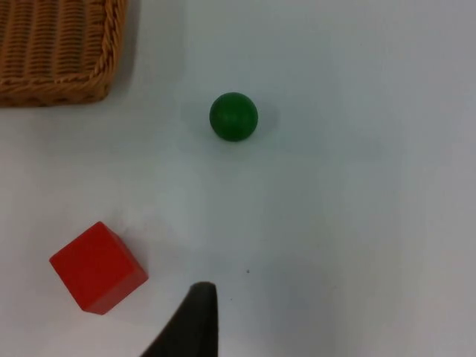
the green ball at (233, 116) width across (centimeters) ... 4.4
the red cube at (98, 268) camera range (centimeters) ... 34.1
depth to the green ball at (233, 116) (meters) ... 0.396
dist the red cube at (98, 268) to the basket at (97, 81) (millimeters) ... 152
